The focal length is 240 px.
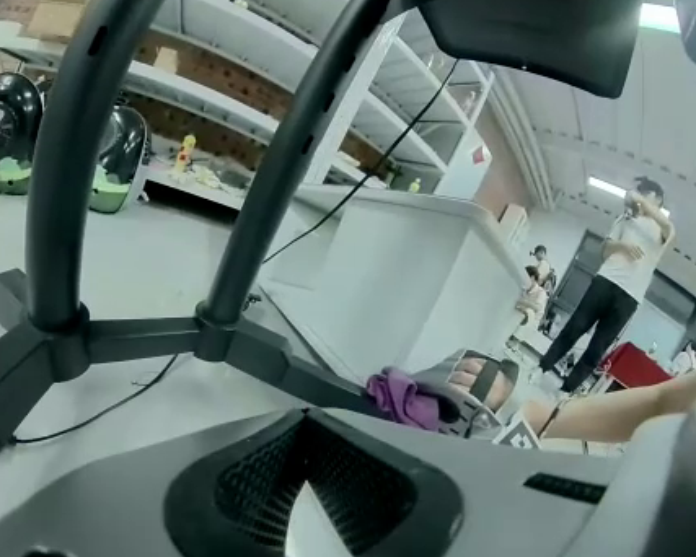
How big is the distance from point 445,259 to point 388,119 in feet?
4.593

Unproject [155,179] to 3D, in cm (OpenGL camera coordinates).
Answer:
(-85.8, 47.5, -87.5)

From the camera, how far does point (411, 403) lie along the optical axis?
0.310m

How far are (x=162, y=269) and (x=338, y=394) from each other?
0.576 meters

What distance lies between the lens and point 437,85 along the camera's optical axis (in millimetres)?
1437

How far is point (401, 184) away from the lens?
216.9cm

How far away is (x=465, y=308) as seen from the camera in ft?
1.452

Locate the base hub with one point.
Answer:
[51, 346]

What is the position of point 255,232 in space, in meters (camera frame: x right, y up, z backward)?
(-0.104, 0.054, -0.265)

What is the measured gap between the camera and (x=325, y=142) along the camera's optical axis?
1.246 m

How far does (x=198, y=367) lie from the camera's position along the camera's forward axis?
0.353m

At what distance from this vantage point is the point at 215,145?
4.791 ft

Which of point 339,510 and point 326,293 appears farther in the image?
point 326,293

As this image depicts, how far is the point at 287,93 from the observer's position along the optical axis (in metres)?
1.546

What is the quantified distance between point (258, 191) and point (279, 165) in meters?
0.037

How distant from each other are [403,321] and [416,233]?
0.496 ft

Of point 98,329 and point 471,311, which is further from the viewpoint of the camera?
point 471,311

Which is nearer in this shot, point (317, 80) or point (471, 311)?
point (317, 80)
